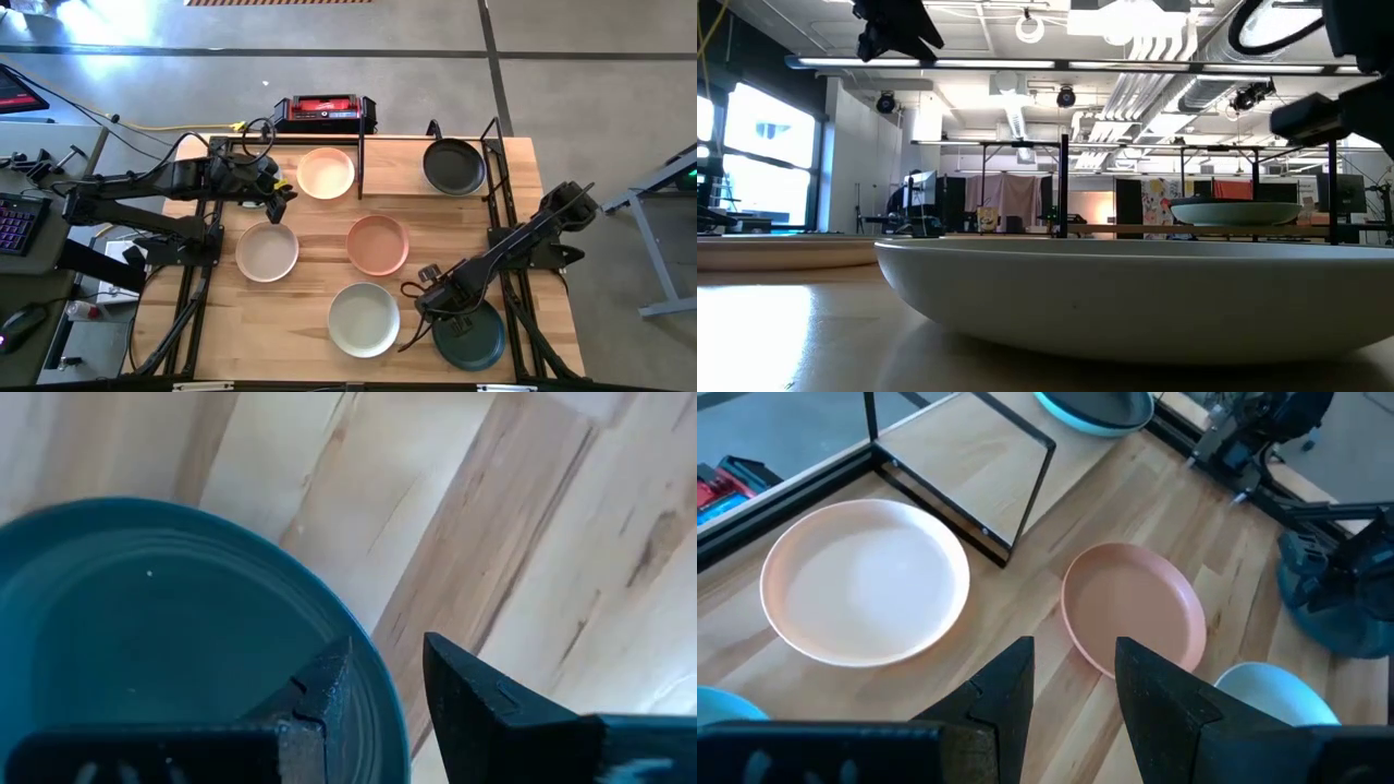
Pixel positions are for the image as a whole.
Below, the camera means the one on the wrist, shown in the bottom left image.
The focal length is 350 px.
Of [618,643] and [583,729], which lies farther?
[618,643]

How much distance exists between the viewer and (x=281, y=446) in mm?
141

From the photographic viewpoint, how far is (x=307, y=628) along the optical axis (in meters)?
0.151

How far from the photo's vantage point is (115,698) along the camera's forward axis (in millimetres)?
168

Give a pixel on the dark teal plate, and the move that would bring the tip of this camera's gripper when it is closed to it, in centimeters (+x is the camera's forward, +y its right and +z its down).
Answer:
(143, 620), offset (4.8, -10.5, -0.4)

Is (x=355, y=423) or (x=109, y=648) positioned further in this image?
(x=109, y=648)

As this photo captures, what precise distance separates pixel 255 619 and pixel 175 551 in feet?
0.140

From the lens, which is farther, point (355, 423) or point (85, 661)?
point (85, 661)

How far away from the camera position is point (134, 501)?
0.423 ft

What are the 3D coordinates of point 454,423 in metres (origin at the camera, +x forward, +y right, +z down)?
(0.133, 0.038, -0.062)

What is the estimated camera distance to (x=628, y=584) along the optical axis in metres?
0.140

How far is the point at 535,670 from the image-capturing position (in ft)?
0.496

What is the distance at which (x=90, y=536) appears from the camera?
0.138m

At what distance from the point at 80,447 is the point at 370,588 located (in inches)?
5.40

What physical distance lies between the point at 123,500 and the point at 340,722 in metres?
0.115

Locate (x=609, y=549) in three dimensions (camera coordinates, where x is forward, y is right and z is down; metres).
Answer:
(0.138, 0.100, -0.015)

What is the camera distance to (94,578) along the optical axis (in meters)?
0.149

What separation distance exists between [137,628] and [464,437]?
0.528 ft
